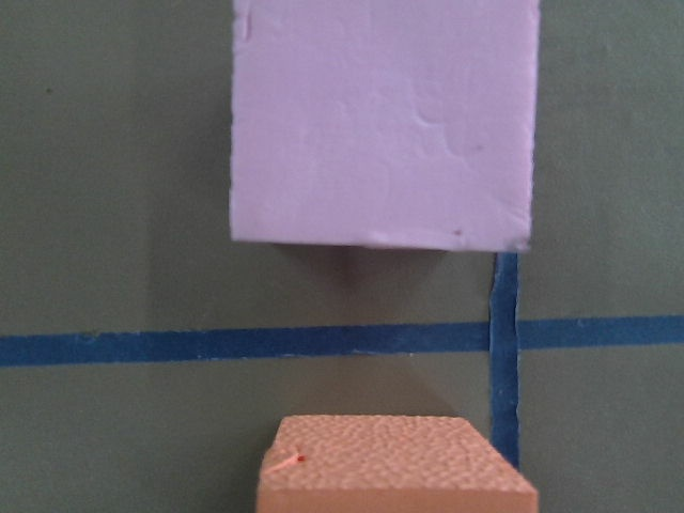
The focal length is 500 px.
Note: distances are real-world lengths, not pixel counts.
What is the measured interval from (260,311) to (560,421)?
10.8 centimetres

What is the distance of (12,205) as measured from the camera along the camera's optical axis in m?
0.156

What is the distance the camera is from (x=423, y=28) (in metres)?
0.101

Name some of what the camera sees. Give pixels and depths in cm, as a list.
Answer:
- orange block (395, 470): 11.5 cm
- pink block (384, 119): 10.1 cm

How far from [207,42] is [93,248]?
0.246ft

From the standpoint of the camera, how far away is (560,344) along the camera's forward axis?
6.58 inches

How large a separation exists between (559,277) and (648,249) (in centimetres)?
3.2

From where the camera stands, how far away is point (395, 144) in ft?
0.333

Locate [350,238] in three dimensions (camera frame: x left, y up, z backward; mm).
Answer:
(-2, 4, -102)

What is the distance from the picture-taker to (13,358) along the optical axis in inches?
6.19

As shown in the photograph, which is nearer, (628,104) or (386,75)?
(386,75)

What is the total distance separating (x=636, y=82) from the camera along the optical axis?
0.541ft

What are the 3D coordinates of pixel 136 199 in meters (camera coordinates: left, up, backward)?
(0.065, 0.019, -0.158)

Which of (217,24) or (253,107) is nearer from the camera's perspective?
(253,107)

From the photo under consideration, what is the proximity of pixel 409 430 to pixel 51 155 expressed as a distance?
14.0cm

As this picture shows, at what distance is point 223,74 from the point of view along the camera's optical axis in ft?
0.518

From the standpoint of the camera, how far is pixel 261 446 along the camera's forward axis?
163mm
